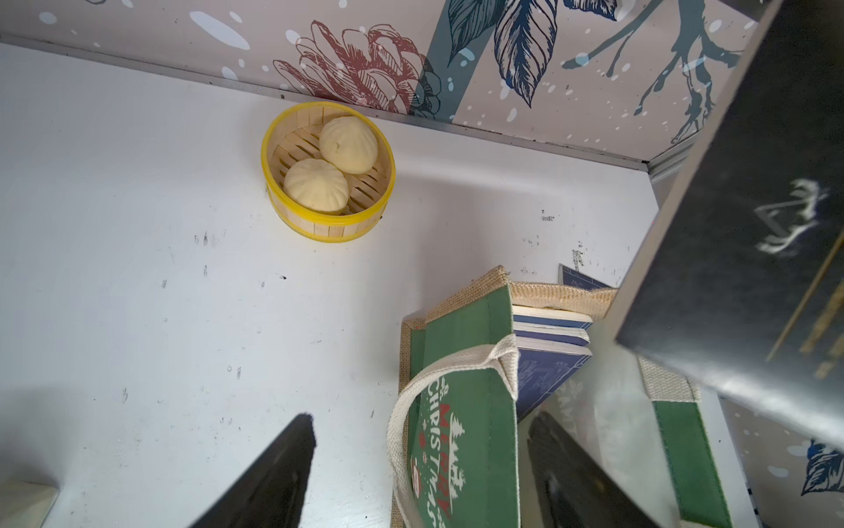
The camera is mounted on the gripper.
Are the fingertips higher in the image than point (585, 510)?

Yes.

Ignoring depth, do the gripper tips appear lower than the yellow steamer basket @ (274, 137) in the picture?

Yes.

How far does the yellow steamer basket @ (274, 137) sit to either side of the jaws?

18.1 centimeters left, more or less.

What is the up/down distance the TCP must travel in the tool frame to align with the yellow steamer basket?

Estimate: 4.8 centimeters up.

